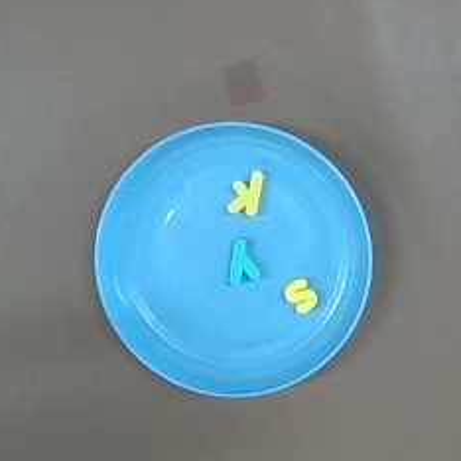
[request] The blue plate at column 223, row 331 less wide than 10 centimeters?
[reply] no
